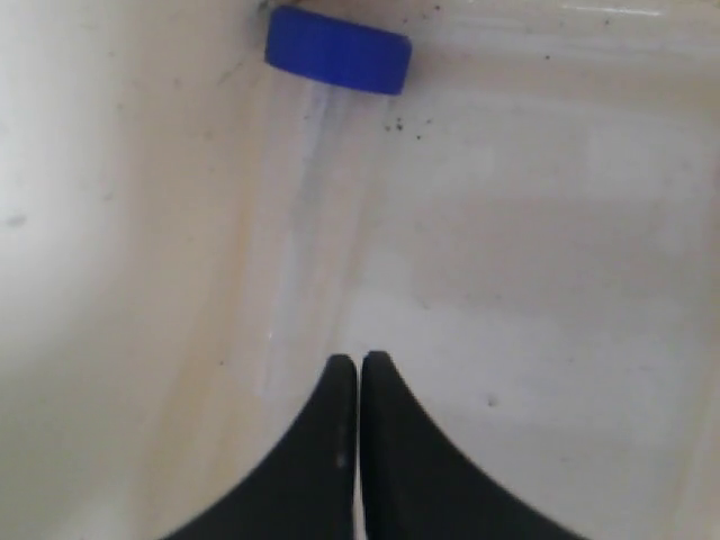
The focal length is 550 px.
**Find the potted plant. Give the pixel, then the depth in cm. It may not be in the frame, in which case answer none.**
none

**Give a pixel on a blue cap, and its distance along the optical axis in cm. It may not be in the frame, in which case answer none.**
x=339, y=50, 13.1 centimeters

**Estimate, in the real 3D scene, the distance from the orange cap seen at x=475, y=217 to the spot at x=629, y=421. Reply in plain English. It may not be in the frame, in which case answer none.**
none

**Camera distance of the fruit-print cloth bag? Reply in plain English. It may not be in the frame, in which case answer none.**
none

